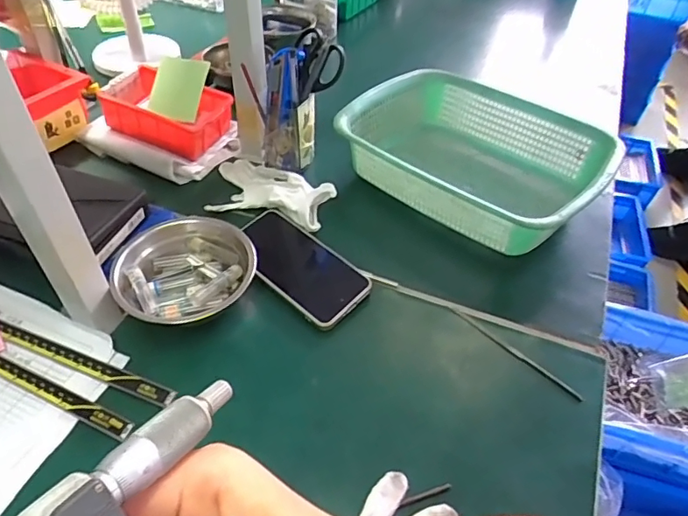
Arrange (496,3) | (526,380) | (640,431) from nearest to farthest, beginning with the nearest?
(526,380), (640,431), (496,3)

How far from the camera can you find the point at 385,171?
0.582m

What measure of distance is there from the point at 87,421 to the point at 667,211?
5.326 ft

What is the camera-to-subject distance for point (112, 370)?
45.2 cm

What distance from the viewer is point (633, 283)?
1306 mm

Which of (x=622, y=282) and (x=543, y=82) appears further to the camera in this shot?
(x=622, y=282)

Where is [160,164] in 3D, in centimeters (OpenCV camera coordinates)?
(-22.0, -11.2, 62.2)

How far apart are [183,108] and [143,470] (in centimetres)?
57.9

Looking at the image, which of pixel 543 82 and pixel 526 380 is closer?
pixel 526 380

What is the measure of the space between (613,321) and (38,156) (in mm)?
1055

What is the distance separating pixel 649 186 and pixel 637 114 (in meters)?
0.222

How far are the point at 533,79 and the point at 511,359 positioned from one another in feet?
2.819

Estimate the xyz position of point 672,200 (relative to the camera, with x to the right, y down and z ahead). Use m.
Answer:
(0.942, -0.164, 1.486)

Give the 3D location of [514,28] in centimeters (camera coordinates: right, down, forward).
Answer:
(38.7, -52.3, 117.9)

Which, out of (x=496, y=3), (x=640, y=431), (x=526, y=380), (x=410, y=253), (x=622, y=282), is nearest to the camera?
(x=526, y=380)

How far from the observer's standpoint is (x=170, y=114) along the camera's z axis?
66.4cm

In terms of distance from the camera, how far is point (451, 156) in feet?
2.351

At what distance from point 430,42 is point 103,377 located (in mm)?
1333

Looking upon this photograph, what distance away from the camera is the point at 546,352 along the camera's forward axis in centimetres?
47.0

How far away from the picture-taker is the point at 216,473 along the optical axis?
0.188 metres

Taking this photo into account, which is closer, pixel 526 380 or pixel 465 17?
pixel 526 380

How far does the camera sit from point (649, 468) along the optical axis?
0.870 m

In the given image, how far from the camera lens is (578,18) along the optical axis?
105.2cm
